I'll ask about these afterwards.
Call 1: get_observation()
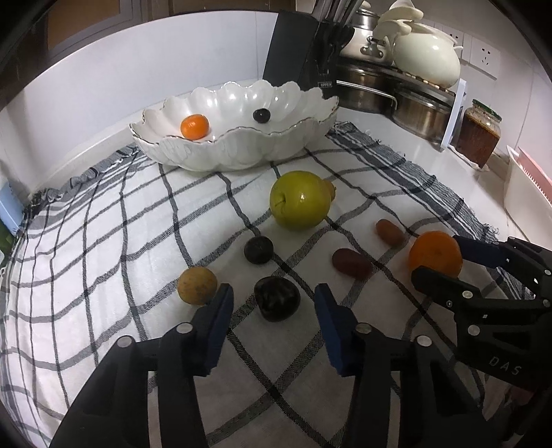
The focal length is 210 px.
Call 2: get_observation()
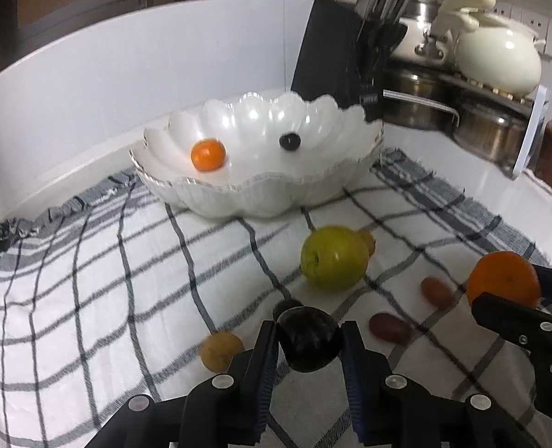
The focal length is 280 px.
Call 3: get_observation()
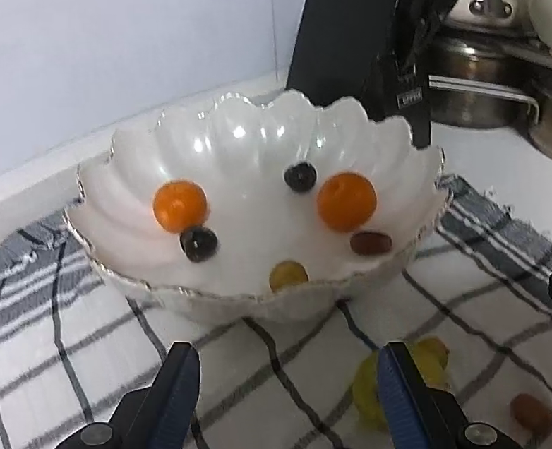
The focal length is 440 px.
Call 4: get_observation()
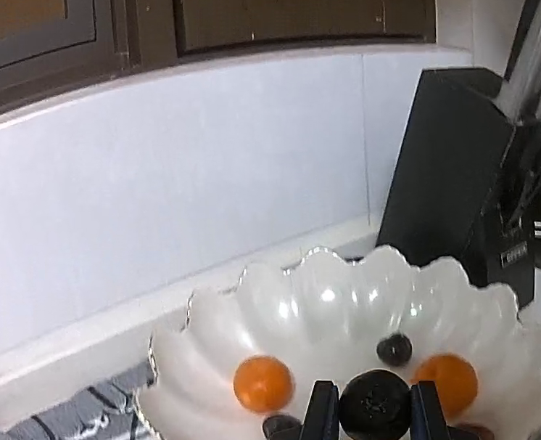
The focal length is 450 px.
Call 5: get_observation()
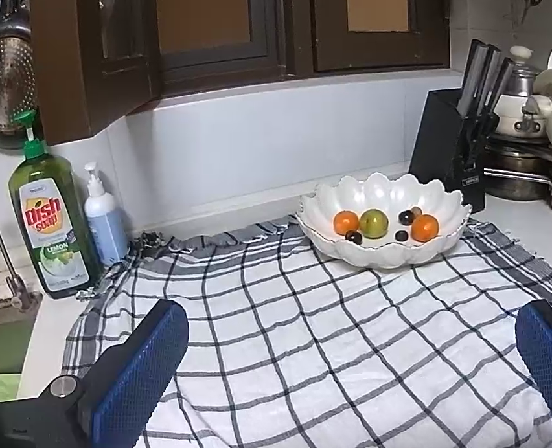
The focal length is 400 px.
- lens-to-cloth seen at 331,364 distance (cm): 42.3
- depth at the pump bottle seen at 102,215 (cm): 61.0
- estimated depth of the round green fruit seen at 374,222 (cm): 63.5
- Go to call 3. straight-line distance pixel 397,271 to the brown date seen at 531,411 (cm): 12.0
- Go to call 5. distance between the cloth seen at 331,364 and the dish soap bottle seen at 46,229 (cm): 45.6
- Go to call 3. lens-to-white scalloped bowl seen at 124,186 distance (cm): 36.2
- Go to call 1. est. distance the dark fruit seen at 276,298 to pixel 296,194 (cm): 7.5
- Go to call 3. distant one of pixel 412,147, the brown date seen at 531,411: pixel 412,147
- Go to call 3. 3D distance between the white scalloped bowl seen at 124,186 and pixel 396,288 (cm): 24.0
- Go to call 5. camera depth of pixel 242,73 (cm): 78.9
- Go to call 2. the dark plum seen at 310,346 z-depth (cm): 10.4
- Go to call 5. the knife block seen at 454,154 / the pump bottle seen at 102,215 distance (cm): 60.8
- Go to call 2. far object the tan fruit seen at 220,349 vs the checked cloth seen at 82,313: checked cloth
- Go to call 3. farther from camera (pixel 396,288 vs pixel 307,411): pixel 396,288
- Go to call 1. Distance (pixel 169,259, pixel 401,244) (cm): 19.8
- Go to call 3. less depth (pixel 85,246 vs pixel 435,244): pixel 85,246
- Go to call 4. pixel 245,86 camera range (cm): 40.2
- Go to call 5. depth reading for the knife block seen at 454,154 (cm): 64.1
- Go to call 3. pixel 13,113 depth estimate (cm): 34.8
